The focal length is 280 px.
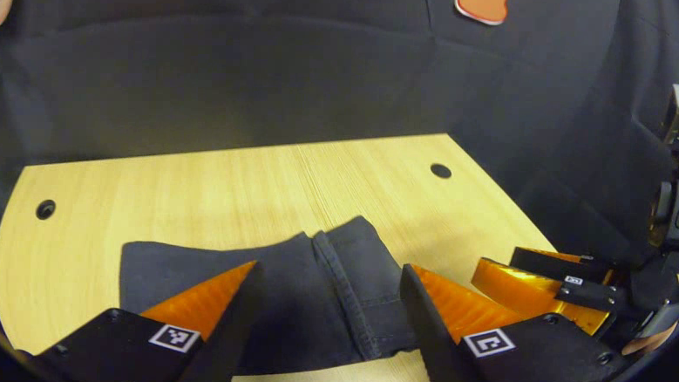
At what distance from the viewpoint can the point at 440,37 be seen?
0.320 metres

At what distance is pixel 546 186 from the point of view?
2.061 ft

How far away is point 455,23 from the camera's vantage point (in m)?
0.298

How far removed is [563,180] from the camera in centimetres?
60.0

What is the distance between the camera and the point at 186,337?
2.79 inches

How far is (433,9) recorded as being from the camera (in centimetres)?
28.2
